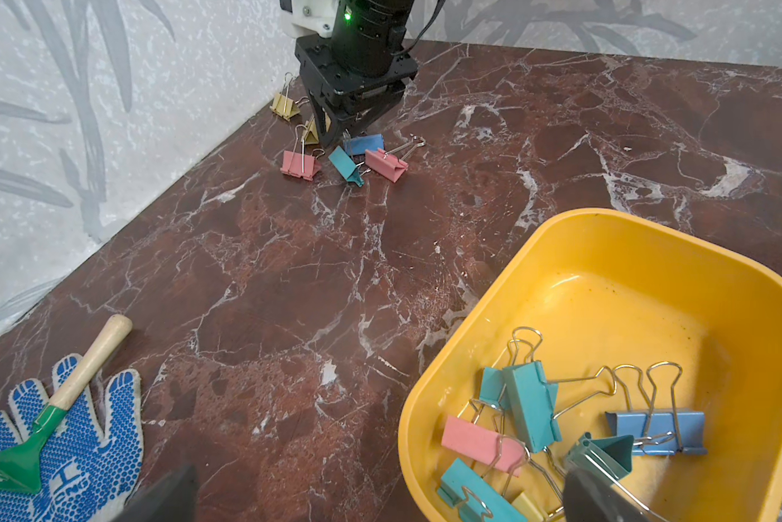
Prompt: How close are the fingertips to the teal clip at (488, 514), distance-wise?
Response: 0.162 m

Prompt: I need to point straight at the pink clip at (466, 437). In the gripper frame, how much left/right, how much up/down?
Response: right by 0.059 m, down by 0.112 m

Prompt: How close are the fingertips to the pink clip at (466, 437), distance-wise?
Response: 0.170 m

